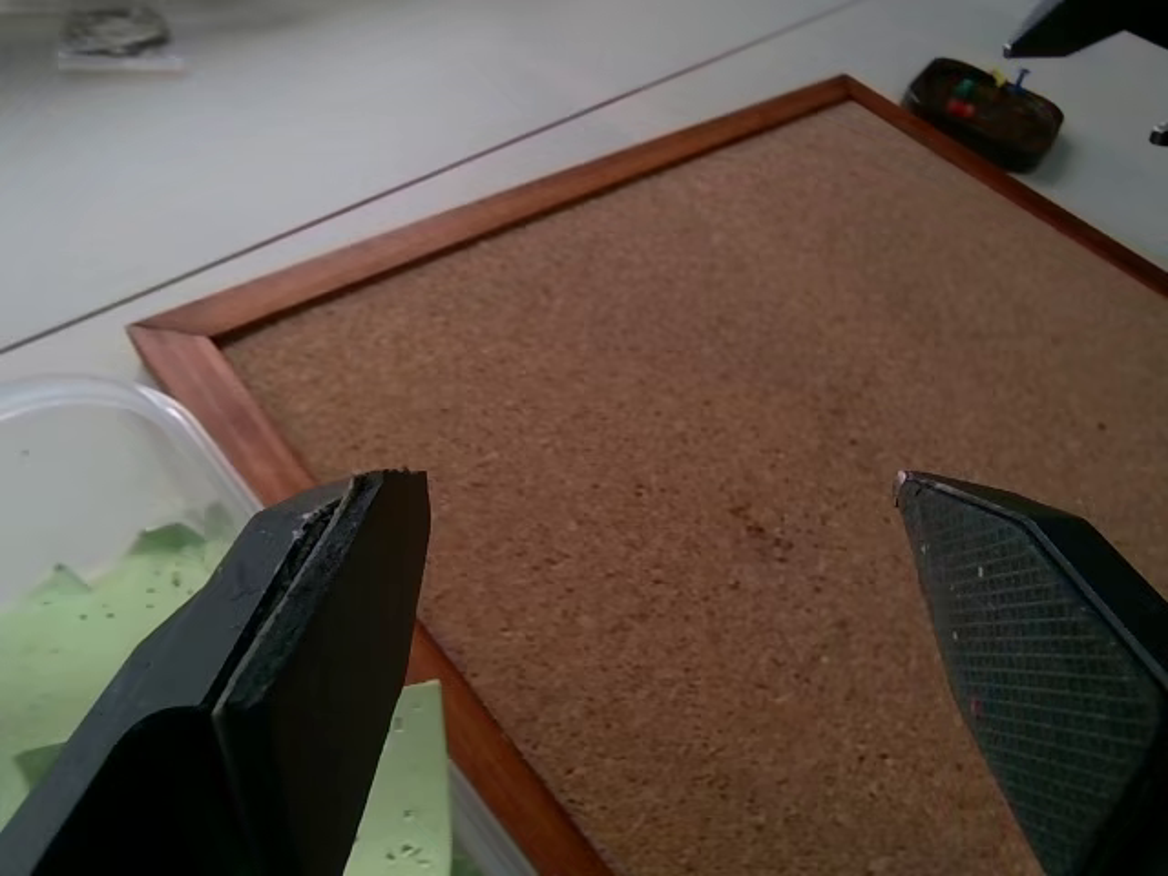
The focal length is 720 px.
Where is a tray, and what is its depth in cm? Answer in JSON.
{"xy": [986, 110], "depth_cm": 40.8}
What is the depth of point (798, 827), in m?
0.169
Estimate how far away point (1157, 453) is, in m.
0.274
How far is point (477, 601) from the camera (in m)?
0.191
